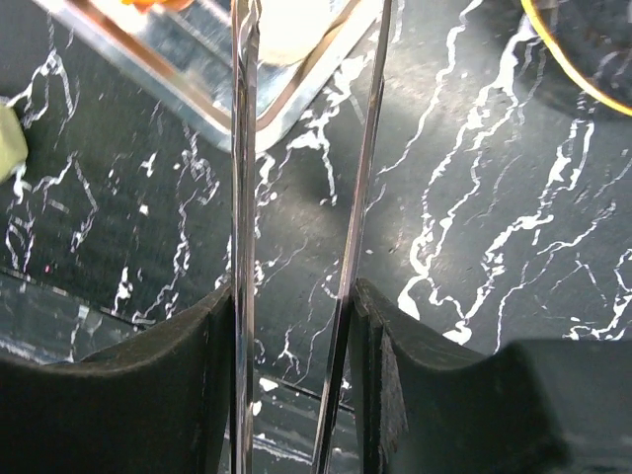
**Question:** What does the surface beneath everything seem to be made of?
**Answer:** It looks like black marble with white veins, or a material printed to resemble it.

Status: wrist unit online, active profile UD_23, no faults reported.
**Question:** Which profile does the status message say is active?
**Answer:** The active profile is UD_23.

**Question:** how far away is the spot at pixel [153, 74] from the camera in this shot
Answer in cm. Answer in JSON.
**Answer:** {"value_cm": 25.1}

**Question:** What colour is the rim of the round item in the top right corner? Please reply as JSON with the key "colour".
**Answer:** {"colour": "yellow"}

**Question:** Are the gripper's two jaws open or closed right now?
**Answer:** Open

